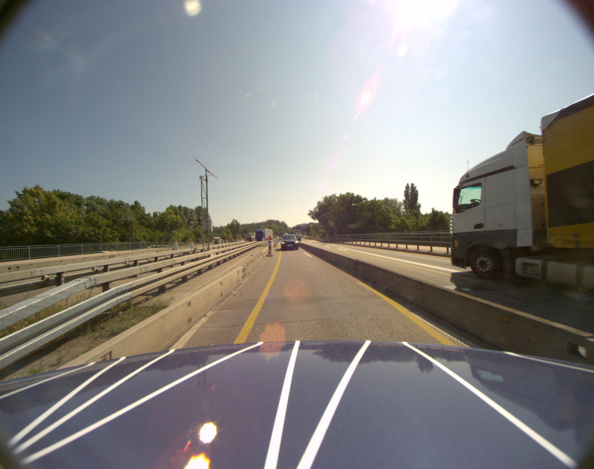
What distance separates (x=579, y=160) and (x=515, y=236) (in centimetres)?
188

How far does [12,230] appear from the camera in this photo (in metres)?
27.6

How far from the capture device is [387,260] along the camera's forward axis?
36.4 feet

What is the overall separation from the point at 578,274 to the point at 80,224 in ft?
146

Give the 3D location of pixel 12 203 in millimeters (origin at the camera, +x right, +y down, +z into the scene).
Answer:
(-39132, -4635, 28568)

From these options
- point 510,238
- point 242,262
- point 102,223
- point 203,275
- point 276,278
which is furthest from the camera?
point 102,223

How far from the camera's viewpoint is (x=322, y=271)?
8.86m

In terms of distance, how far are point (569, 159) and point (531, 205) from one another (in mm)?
1028

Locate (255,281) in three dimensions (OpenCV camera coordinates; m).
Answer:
(-1.57, 1.63, 7.70)

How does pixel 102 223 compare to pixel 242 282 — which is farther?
pixel 102 223

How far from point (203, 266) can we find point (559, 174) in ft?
33.3

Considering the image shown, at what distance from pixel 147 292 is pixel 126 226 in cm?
3758

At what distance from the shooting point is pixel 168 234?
44245 mm

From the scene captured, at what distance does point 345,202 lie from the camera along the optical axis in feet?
143

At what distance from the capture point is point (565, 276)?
4.35 meters

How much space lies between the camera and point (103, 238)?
2854 cm

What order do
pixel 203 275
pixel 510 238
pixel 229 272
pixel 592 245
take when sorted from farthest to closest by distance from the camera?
pixel 229 272 > pixel 203 275 > pixel 510 238 > pixel 592 245

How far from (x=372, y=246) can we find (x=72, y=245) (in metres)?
36.6

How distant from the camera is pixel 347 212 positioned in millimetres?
41087

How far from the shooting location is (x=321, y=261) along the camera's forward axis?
11.8 m

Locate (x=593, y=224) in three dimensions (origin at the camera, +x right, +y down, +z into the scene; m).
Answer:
(5.47, -0.22, 3.87)

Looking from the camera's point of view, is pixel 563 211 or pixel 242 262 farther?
pixel 242 262

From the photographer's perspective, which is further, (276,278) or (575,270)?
(276,278)
